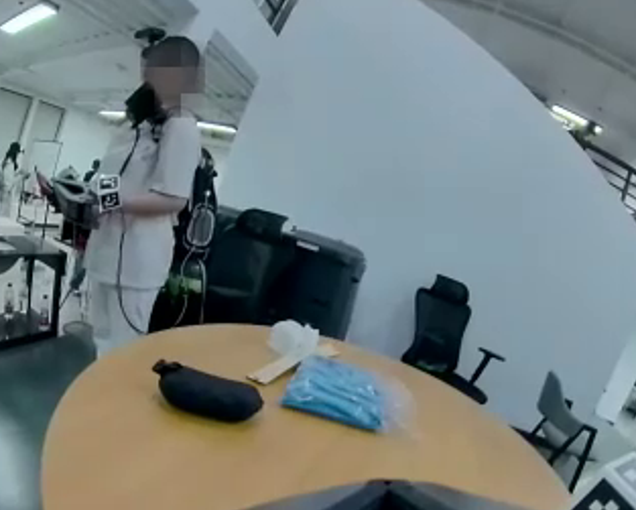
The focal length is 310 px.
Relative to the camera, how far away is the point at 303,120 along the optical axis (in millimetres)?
2700

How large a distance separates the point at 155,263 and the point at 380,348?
5.978ft

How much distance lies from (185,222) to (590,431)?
7.412ft

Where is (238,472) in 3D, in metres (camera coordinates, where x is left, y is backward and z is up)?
(0.116, -0.336, -0.272)

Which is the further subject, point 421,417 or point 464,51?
point 464,51

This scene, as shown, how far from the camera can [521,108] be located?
2.158m

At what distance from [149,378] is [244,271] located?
1364 millimetres

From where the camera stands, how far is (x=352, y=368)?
0.672 m

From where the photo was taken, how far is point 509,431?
2.054 feet

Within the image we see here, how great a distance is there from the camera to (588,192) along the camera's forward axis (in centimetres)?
196.3

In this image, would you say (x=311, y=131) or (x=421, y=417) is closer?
(x=421, y=417)

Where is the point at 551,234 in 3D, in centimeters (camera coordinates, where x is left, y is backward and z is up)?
(-183.1, -204.2, 25.2)

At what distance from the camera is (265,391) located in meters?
0.561

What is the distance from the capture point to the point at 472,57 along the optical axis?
2293mm

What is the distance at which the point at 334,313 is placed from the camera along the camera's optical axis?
182.5 cm

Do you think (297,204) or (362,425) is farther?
(297,204)

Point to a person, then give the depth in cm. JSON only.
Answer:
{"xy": [157, 198], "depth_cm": 104.0}

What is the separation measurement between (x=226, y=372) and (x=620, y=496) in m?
0.640
